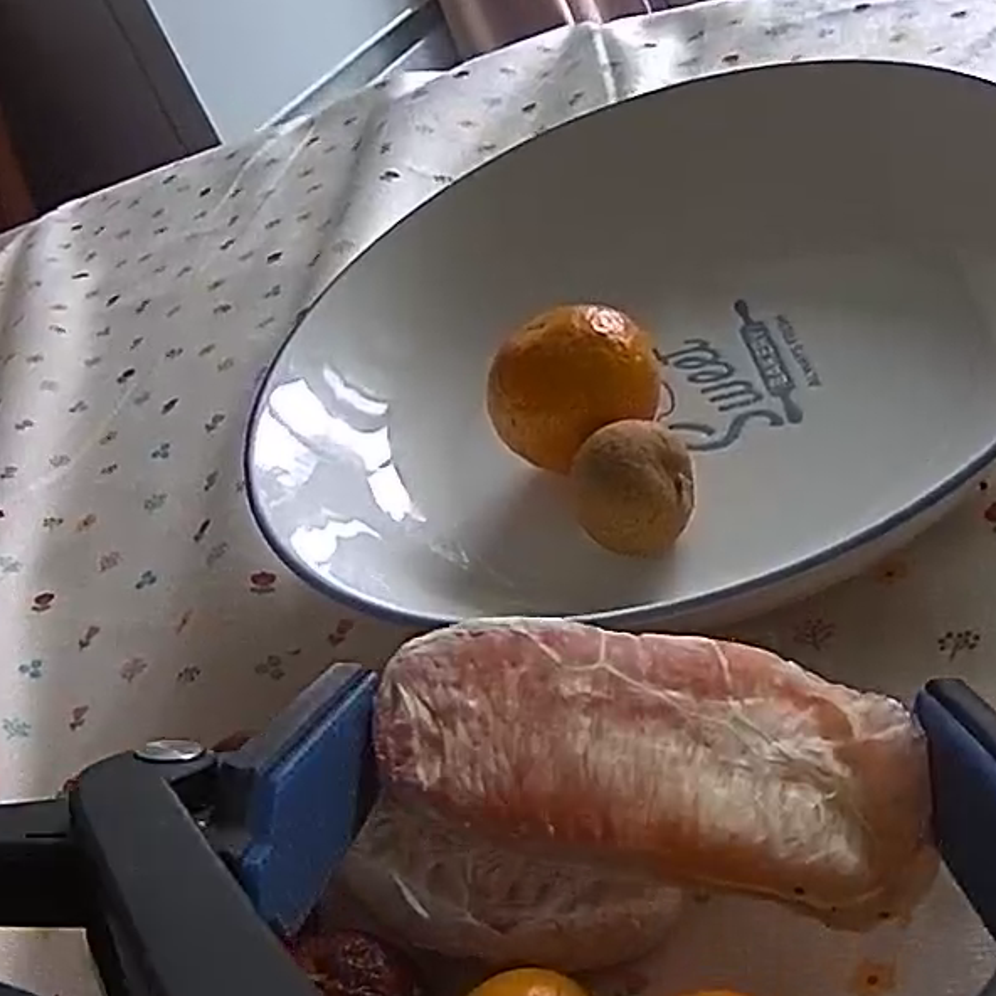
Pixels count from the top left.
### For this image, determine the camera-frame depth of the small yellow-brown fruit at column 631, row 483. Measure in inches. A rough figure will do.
10 in.

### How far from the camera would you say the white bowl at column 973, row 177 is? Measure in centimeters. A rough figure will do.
30 cm.

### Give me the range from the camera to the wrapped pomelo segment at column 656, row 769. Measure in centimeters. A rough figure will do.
12 cm.

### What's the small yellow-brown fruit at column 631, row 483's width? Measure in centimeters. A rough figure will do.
3 cm.

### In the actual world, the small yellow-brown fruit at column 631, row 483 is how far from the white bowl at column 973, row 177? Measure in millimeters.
118 mm.

